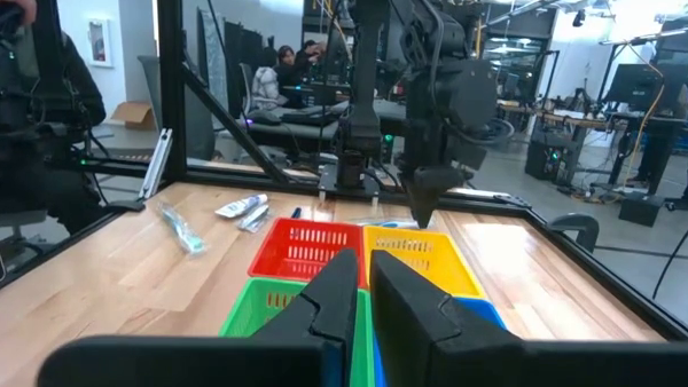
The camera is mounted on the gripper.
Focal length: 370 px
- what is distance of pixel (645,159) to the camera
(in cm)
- It's 373.5 cm away.
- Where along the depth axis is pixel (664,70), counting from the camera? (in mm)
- 3656 mm, roughly.
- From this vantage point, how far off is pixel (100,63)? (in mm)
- 3927 mm, roughly.
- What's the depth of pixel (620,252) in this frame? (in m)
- 2.899 m, roughly.
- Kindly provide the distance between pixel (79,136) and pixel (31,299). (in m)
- The distance is about 0.503 m.
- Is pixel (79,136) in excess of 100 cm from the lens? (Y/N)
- N
